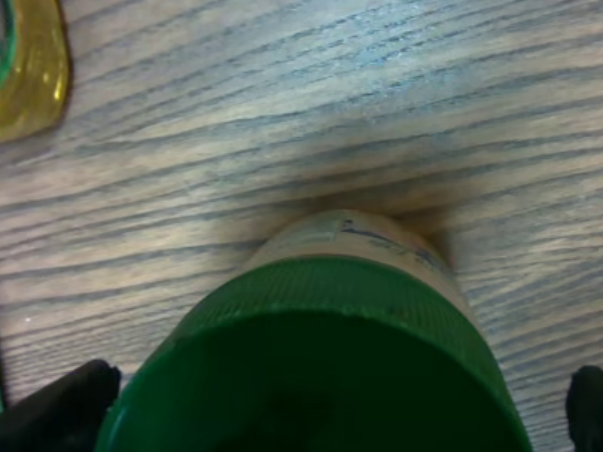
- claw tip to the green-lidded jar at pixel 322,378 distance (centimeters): 3.1
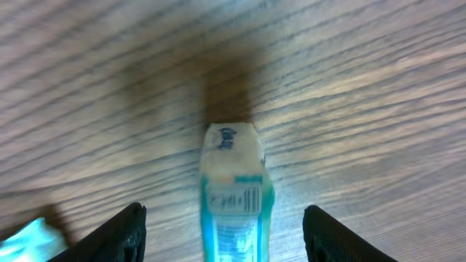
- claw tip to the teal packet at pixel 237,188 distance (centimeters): 2.1
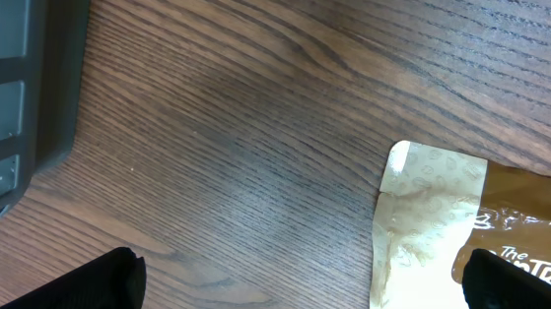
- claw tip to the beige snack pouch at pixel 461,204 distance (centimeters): 10.6
